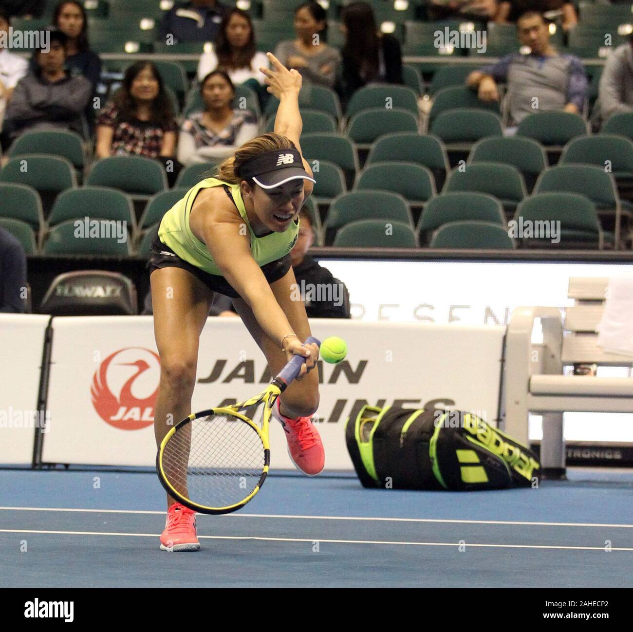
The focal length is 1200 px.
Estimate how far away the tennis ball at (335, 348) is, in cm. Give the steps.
Edge pixels: (333, 336), (333, 364)
Physical size ≈ 10.4 cm
Size in pixels = 364 − 336 = 28 px
Distance from the camera = focal length × physical size / size in pixels = 1200 × 10.4 / 28 = 445.7 cm
